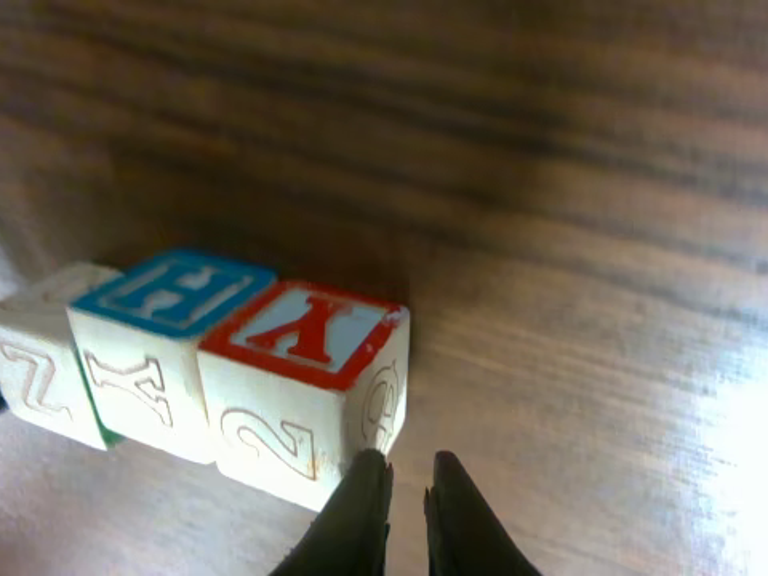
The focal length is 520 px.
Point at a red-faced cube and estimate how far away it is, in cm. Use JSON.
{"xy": [304, 357], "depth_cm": 8.9}
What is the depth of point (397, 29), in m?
0.085
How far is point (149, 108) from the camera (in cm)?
10.9
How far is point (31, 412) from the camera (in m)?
0.121
